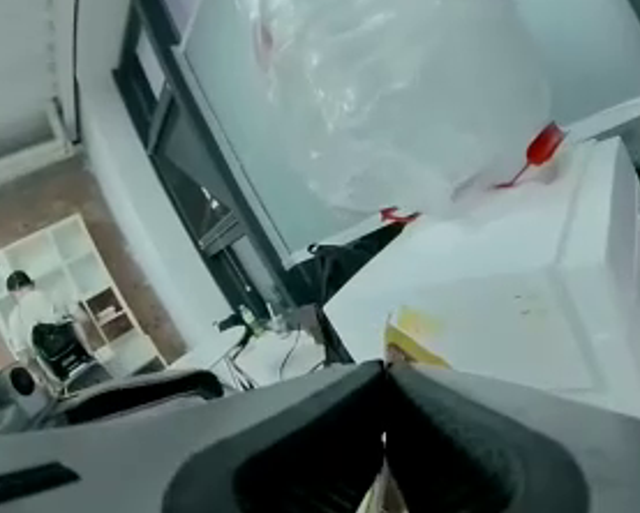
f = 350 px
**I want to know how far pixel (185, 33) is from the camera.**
1.65 metres

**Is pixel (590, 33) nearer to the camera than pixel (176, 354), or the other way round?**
pixel (590, 33)

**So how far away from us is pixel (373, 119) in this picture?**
0.25 metres

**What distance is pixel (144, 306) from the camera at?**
3.39 metres

